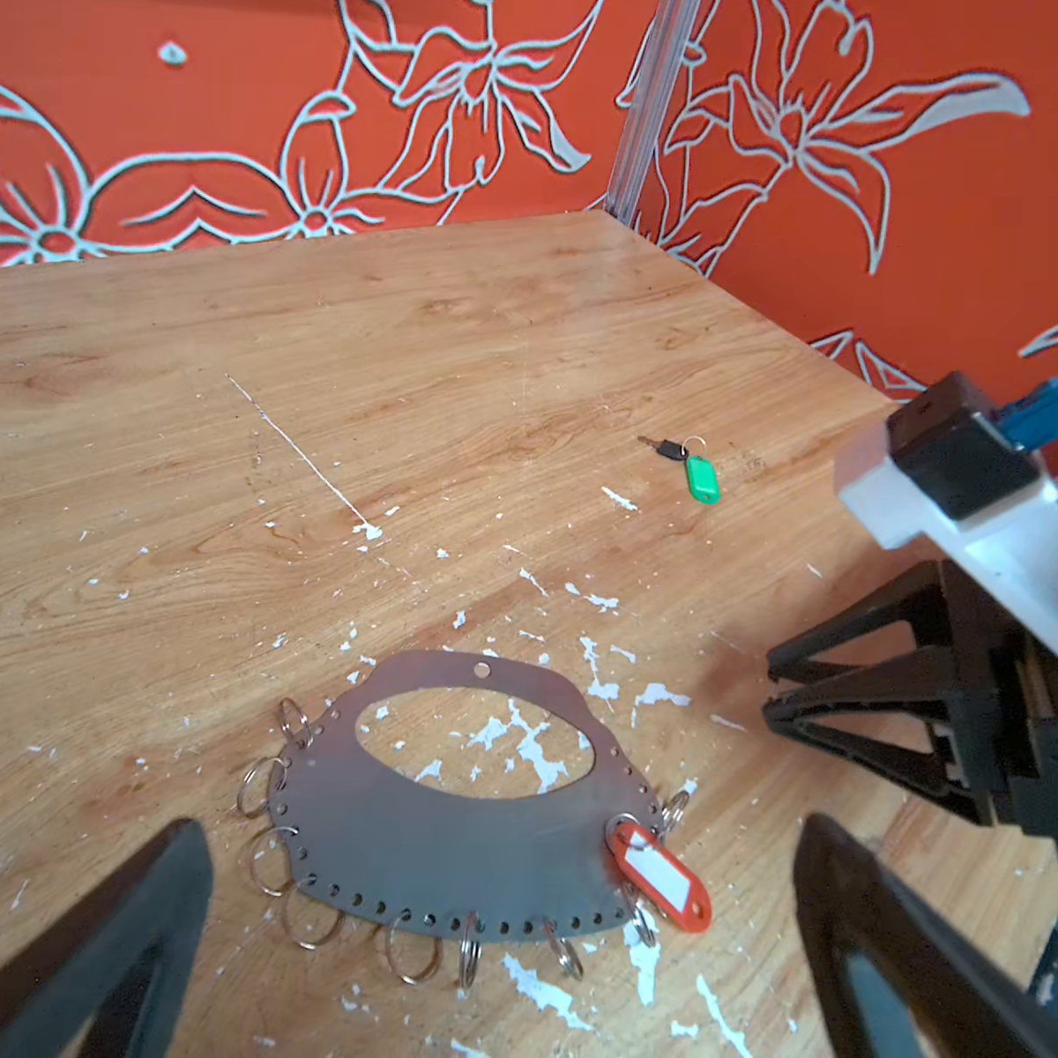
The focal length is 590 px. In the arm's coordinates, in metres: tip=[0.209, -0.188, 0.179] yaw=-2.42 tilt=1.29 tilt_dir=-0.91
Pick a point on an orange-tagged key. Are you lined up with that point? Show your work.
Orange-tagged key: at (646, 861)
Spot straight below the gripper: (409, 1032)
Gap right in the image: about 0.095 m
Gap up in the image: about 0.054 m
Image right, in the arm's axes = (cos(yaw), sin(yaw)) = (cos(-2.42), sin(-2.42)) = (-0.751, -0.661)
Image up, in the arm's axes = (-sin(yaw), cos(yaw)) = (0.661, -0.751)
Move = gap right * image right + gap up * image up = 0.095 * (-0.751, -0.661) + 0.054 * (0.661, -0.751) = (-0.036, -0.103) m
Goal = tip + move = (0.209, -0.188) + (-0.036, -0.103) = (0.173, -0.291) m
Length of the move = sqrt((-0.036)^2 + (-0.103)^2) = 0.109 m
Lined up (within 0.02 m)? 0.109 >= 0.02, so no
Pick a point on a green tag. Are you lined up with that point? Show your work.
Green tag: at (699, 472)
Spot straight below the gripper: (409, 1032)
Gap right in the image: about 0.189 m
Gap up in the image: about 0.315 m
Image right, in the arm's axes = (cos(yaw), sin(yaw)) = (cos(-2.42), sin(-2.42)) = (-0.751, -0.661)
Image up, in the arm's axes = (-sin(yaw), cos(yaw)) = (0.661, -0.751)
Move = gap right * image right + gap up * image up = 0.189 * (-0.751, -0.661) + 0.315 * (0.661, -0.751) = (0.066, -0.361) m
Goal = tip + move = (0.209, -0.188) + (0.066, -0.361) = (0.275, -0.549) m
Length of the move = sqrt(0.066^2 + (-0.361)^2) = 0.367 m
Lined up (within 0.02 m)? 0.367 >= 0.02, so no
